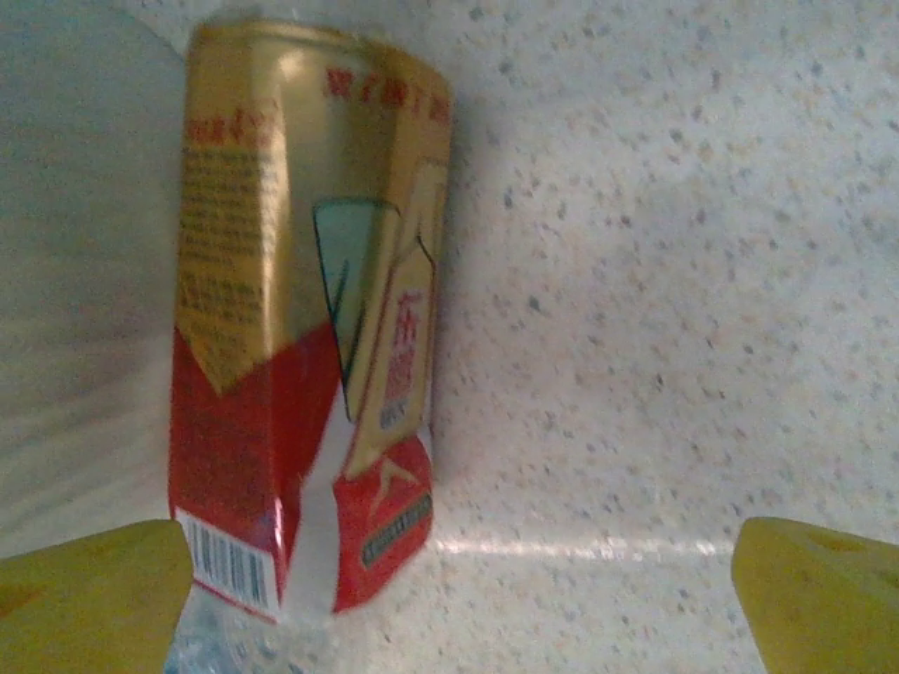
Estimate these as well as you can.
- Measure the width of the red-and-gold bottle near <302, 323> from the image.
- I'd say 2.5 inches.
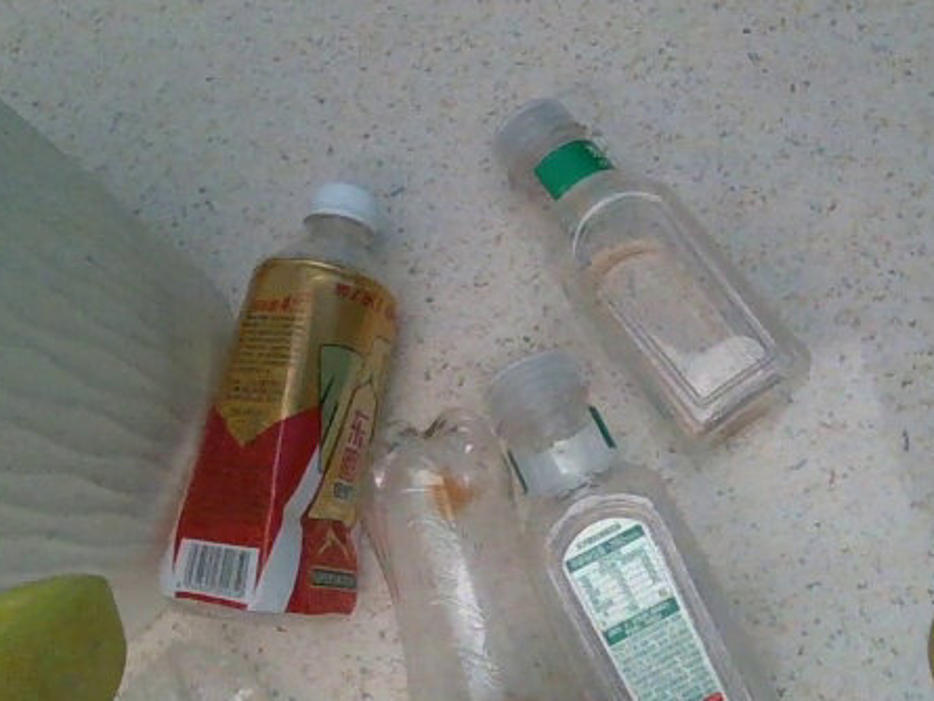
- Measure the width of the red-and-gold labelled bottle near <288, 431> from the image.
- I'd say 2.5 inches.
